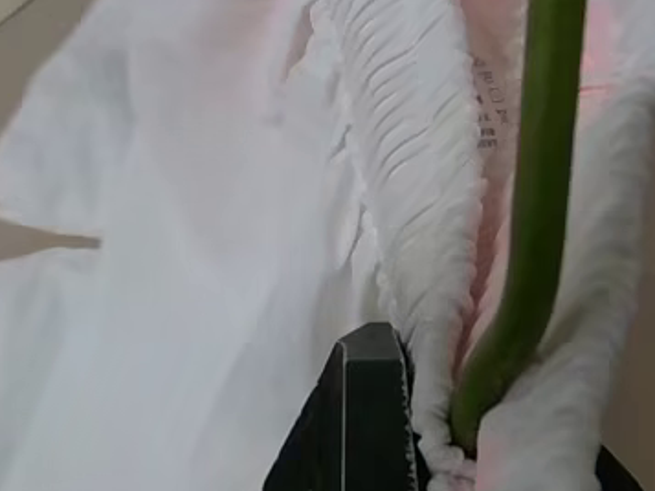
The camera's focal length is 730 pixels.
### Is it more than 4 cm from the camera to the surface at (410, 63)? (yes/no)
yes

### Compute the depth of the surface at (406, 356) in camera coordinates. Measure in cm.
7.4 cm

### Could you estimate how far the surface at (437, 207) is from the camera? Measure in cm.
8.5 cm

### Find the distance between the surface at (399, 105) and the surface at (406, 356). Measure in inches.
1.5 in

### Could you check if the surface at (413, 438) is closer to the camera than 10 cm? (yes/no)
yes

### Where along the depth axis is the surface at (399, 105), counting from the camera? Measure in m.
0.098 m

